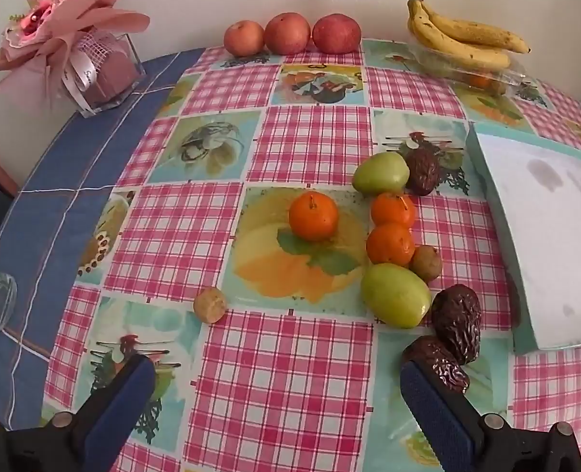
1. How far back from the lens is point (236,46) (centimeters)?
41.9
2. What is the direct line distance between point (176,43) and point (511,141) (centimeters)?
61.6
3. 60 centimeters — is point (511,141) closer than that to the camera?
yes
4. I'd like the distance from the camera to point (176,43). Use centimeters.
49.4
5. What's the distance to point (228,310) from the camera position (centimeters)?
21.6
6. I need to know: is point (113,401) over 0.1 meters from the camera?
no
